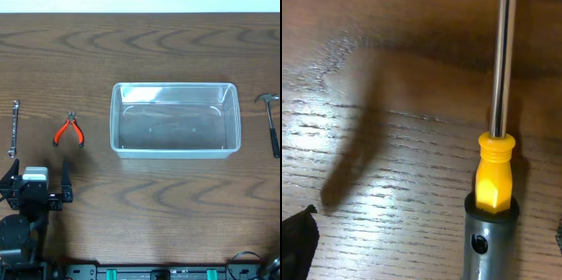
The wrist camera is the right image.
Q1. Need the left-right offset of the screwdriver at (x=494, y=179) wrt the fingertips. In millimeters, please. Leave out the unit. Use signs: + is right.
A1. 18

